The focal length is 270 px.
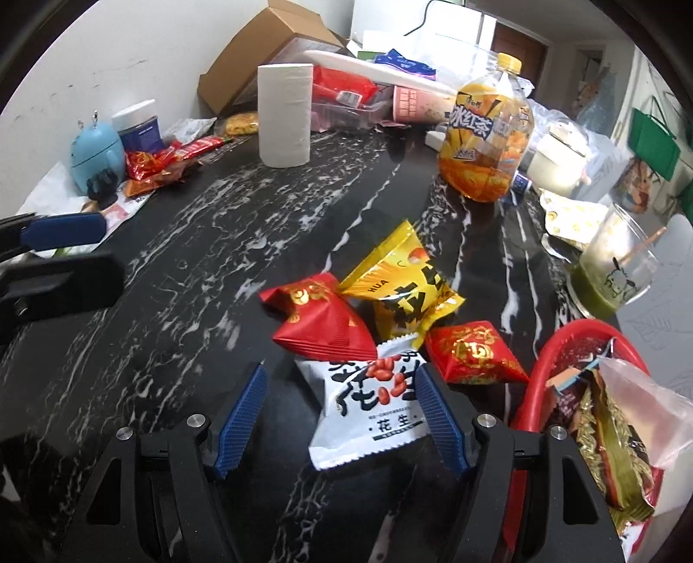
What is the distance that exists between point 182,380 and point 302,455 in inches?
3.20

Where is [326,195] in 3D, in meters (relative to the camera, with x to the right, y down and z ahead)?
(-0.014, -0.101, 0.255)

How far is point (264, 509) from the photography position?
0.096 meters

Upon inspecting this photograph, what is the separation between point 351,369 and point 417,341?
0.043 m

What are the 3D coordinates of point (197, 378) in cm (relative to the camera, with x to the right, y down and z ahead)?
(-8.3, 4.7, 13.3)

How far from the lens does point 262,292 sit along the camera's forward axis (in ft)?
0.567

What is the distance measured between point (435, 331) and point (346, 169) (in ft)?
0.766

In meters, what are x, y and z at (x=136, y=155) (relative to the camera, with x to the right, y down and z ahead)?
(-0.287, -0.197, 0.252)

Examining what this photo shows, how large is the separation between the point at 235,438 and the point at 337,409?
0.049 m

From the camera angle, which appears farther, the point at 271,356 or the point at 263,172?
the point at 263,172

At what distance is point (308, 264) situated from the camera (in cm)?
19.5

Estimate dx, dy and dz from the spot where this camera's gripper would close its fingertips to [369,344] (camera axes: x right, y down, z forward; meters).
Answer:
(0.013, -0.012, 0.004)

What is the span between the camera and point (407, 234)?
0.161 m

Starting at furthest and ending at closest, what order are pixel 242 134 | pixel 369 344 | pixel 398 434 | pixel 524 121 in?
pixel 242 134
pixel 524 121
pixel 369 344
pixel 398 434

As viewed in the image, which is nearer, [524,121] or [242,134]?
[524,121]

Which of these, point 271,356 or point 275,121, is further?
point 275,121

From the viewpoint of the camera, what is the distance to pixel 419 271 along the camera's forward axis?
15.0 centimetres

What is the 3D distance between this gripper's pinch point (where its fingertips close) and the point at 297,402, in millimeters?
32

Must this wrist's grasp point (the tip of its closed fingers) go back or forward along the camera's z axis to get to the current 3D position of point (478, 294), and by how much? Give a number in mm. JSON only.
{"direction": "forward", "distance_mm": 64}

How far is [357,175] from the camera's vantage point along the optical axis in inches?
11.45

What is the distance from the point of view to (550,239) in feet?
0.862

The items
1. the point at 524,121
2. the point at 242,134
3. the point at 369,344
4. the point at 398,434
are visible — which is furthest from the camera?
the point at 242,134

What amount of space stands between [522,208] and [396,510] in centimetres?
39.2

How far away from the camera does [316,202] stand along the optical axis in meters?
0.247

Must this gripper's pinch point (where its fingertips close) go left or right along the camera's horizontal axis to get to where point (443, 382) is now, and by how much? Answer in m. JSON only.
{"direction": "right", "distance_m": 0.040}

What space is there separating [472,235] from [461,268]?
0.192ft

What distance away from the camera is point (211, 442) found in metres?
0.066
